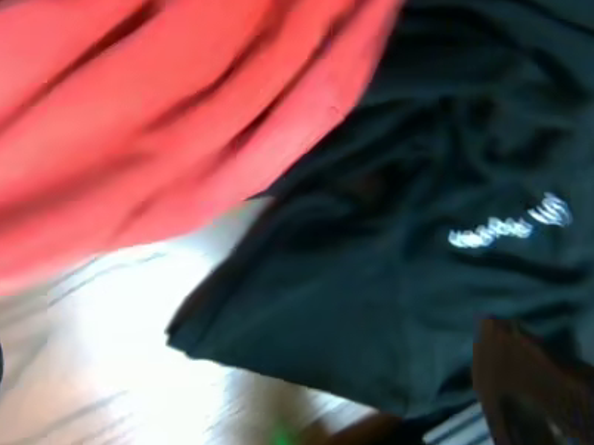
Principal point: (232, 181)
> Position of the small white logo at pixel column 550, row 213 w.r.t. the fingertips, camera axes x forward, y left, z up, in centimeters.
20.2, -19.9, 1.5
